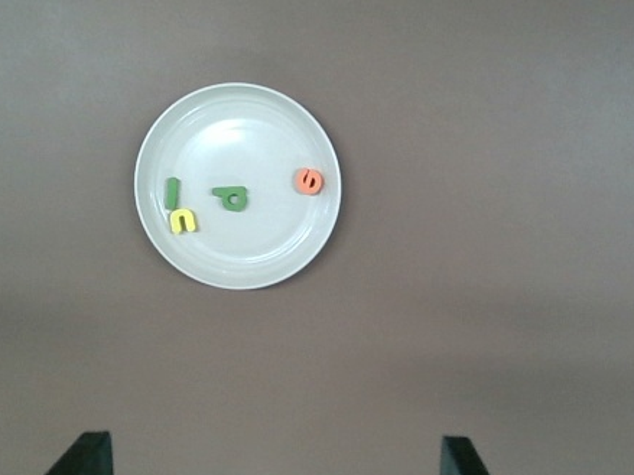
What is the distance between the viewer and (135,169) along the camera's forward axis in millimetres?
561

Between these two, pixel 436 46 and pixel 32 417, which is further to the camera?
pixel 32 417

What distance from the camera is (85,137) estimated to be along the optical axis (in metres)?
0.556

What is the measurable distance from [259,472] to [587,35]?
1.850 ft

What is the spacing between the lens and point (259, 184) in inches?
21.92

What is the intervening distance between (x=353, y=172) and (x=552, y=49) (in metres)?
0.227

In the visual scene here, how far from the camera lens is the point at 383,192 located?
0.564 meters

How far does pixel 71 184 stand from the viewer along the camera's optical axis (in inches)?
22.18

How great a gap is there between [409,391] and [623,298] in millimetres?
244

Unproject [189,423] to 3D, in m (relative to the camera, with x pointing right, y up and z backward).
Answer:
(-0.137, -0.202, -0.601)

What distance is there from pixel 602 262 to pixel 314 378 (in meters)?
0.324

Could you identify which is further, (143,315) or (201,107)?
(143,315)

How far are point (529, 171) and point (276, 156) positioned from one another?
25.3 centimetres

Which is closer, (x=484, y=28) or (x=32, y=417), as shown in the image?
(x=484, y=28)

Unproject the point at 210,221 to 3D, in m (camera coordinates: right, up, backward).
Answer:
(-0.107, 0.016, -0.563)

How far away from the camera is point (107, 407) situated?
59.8 centimetres

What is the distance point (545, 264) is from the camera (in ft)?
1.885

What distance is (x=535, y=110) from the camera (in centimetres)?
55.2

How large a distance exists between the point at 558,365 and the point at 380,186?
0.270 metres

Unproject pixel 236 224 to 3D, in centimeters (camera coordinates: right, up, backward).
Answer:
(-8.1, 1.3, -56.3)

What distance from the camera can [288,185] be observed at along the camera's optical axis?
1.826ft
